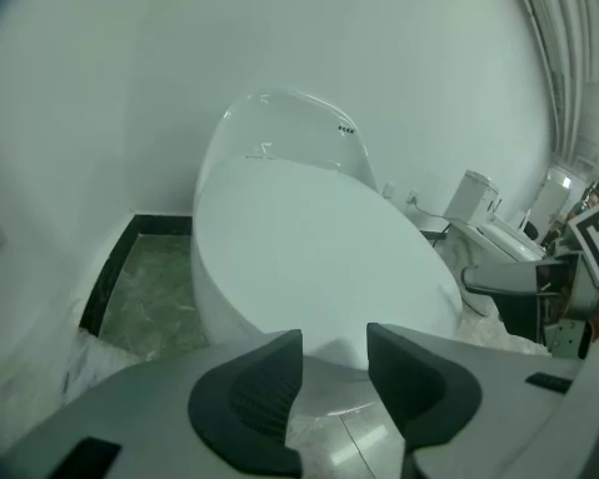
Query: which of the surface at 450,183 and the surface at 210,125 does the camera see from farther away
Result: The surface at 450,183
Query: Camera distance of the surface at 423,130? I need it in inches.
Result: 31 inches
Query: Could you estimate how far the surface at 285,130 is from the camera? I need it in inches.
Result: 16 inches
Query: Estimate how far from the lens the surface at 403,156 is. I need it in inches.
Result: 34 inches
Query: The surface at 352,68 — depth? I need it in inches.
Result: 23 inches
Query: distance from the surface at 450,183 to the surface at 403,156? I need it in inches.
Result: 23 inches
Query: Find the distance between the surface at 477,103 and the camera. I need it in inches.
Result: 29 inches
